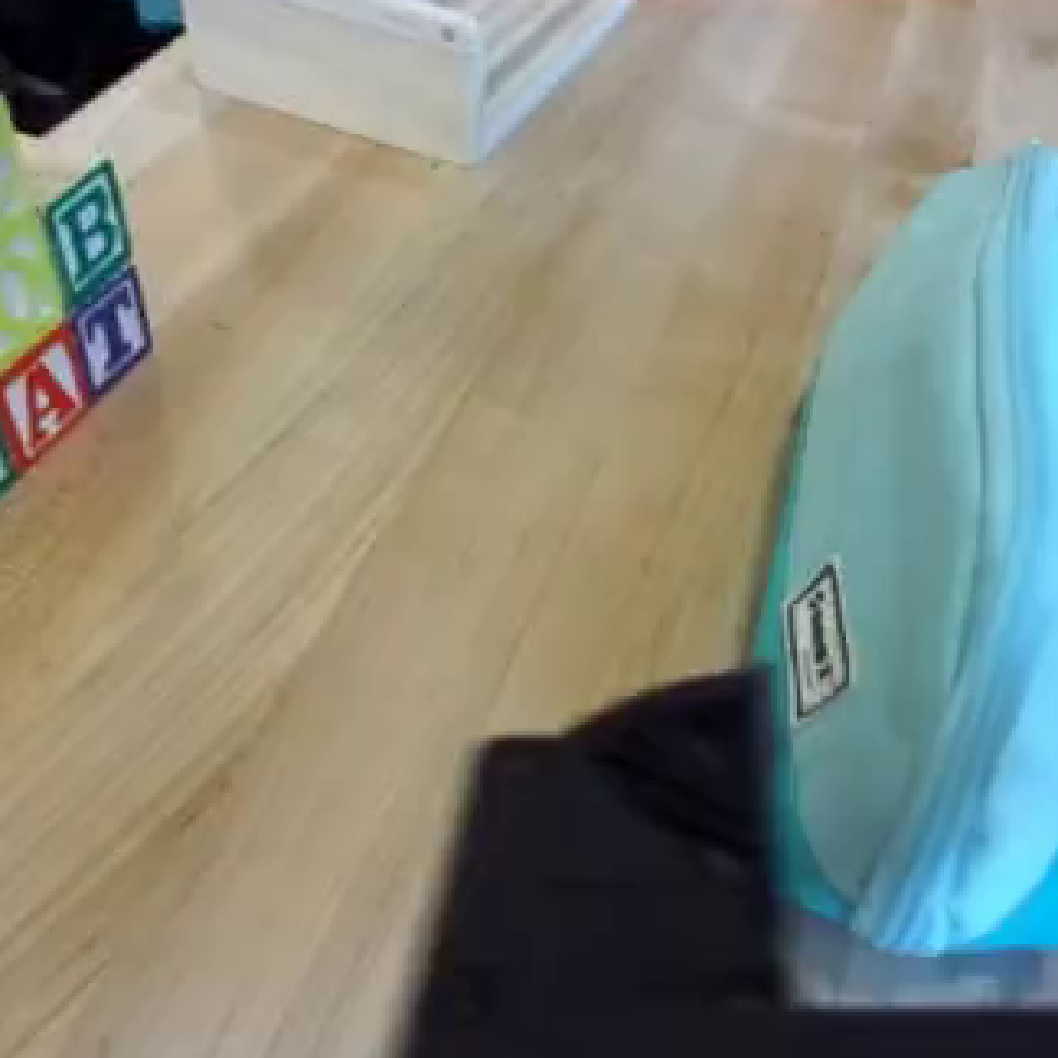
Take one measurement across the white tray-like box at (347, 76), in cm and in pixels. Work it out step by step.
Actual size ≈ 13.7 cm
Edges: (197, 76), (563, 76)
Size in pixels = 563 - 197 = 366 px
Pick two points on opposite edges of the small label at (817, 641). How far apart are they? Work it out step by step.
Actual size ≈ 2.6 cm
Edges: (812, 578), (823, 705)
Size in pixels = √((823 - 812)² + (705 - 578)²) = 127 px
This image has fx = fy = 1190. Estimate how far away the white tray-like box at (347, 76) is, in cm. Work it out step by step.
Distance = focal length × actual size / size in pixels = 1190 × 13.7 / 366 = 44.5 cm
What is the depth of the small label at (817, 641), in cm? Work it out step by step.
Distance = focal length × actual size / size in pixels = 1190 × 2.6 / 127 = 24.4 cm
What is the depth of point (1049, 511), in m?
0.202
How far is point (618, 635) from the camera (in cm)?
29.8
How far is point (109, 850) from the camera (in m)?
0.240
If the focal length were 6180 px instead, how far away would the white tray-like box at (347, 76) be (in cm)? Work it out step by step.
Distance = focal length × actual size / size in pixels = 6180 × 13.7 / 366 = 231.3 cm
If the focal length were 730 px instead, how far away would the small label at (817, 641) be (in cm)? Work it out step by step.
Distance = focal length × actual size / size in pixels = 730 × 2.6 / 127 = 14.9 cm
